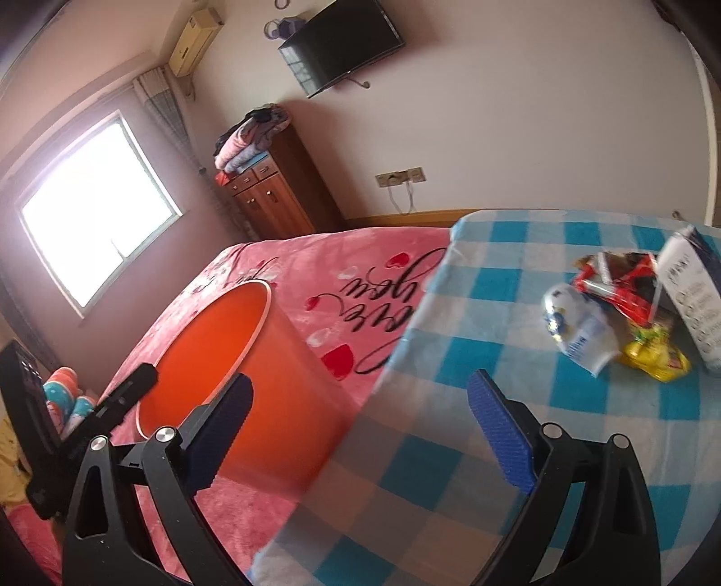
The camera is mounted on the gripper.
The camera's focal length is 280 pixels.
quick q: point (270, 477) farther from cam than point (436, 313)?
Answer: nope
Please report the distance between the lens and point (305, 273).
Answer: 0.77 metres
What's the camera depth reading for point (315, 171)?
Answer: 1.88 metres
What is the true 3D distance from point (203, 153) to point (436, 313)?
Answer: 2.75 metres
